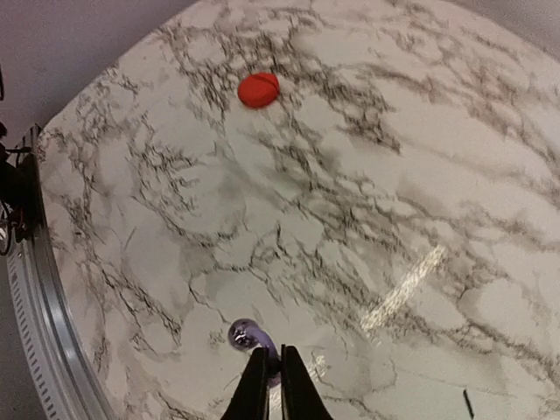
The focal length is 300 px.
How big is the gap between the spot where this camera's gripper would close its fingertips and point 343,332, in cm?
14.0

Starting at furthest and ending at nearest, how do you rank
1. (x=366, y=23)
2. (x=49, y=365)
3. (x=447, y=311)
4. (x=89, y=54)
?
(x=89, y=54)
(x=366, y=23)
(x=49, y=365)
(x=447, y=311)

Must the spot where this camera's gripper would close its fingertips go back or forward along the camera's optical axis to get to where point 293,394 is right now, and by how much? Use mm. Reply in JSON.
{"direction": "back", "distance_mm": 28}

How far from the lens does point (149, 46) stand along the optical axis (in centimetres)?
49.3

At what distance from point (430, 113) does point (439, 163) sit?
0.206ft

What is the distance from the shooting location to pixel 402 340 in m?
0.200

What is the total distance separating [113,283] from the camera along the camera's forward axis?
288mm

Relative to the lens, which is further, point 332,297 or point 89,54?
point 89,54

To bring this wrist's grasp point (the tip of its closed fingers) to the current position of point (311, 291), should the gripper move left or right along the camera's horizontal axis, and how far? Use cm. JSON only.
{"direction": "right", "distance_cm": 3.0}

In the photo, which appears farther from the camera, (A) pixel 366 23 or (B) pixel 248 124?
(A) pixel 366 23

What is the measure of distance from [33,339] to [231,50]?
49.7cm

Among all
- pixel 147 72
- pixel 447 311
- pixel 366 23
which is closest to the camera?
pixel 447 311

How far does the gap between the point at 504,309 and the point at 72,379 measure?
43.5 centimetres

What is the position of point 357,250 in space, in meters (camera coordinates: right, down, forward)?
(0.070, 0.035, 0.240)

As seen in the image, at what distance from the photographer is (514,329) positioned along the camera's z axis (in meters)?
0.175

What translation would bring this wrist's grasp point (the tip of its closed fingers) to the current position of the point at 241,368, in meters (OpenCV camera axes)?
(-0.026, 0.079, 0.129)

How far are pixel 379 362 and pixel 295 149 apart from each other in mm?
210

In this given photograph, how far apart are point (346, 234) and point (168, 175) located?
0.677ft

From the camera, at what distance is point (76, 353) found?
0.264 metres

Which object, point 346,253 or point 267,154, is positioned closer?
point 346,253

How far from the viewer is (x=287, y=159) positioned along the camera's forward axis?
29.5 cm

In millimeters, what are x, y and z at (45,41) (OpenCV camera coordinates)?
(-457, -335, 423)

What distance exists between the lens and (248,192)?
0.291 metres

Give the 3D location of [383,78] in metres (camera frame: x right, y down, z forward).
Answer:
(0.128, -0.150, 0.311)

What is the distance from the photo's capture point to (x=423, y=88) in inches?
11.49

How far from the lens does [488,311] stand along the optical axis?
188 millimetres

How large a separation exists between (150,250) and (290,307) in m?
0.155
